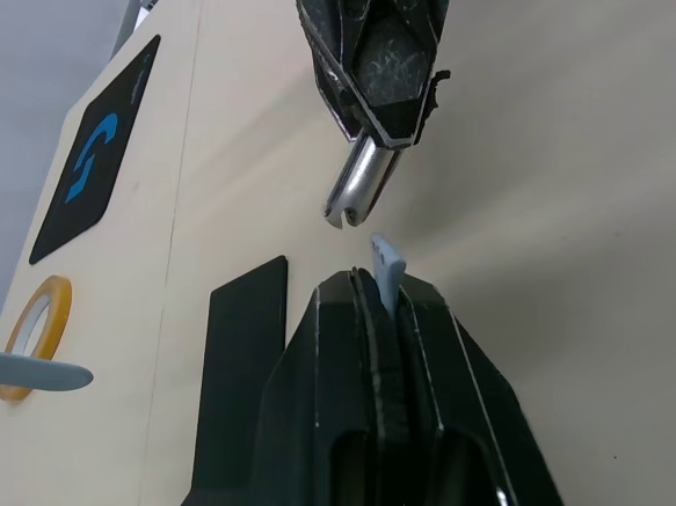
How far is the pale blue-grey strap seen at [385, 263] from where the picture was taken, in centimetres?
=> 7.5
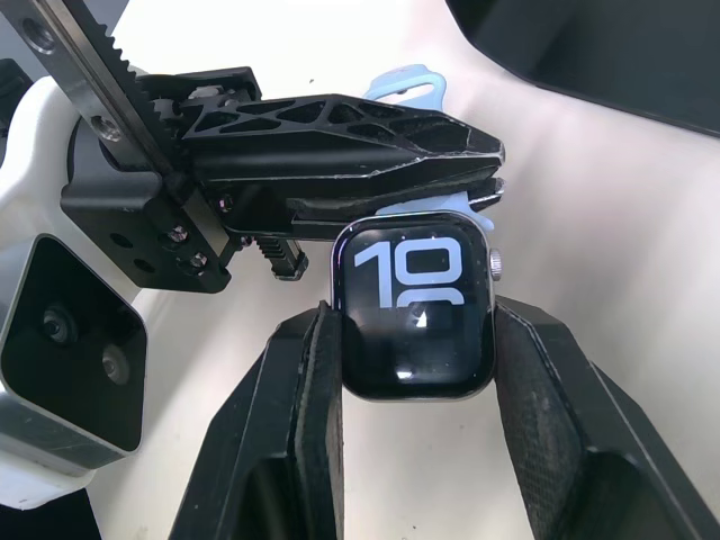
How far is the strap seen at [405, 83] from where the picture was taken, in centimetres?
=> 12.3
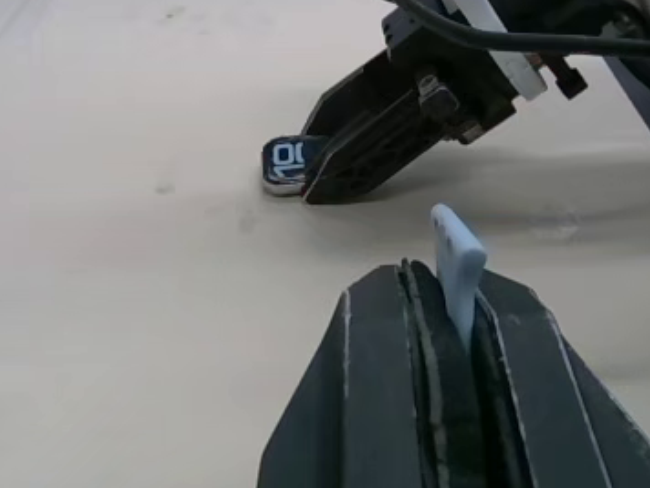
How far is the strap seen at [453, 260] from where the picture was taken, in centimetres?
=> 7.4
